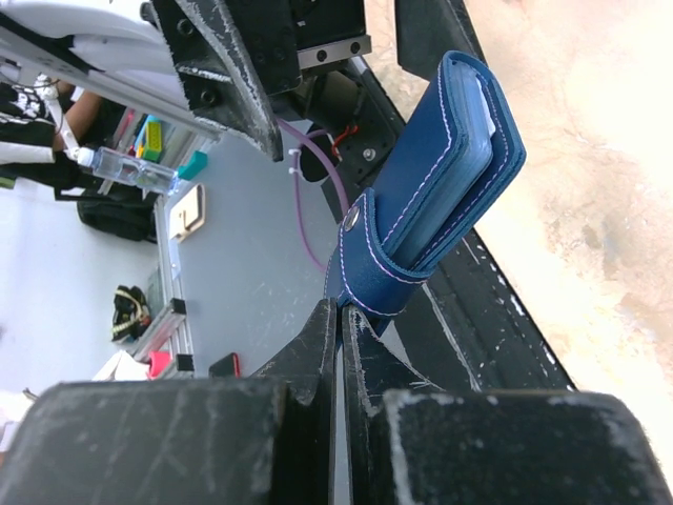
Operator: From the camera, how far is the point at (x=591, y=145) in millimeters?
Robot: 300
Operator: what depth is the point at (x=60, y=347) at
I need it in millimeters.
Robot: 2151
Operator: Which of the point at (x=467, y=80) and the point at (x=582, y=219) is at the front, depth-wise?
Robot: point at (x=467, y=80)
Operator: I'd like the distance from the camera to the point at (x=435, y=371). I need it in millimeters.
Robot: 352
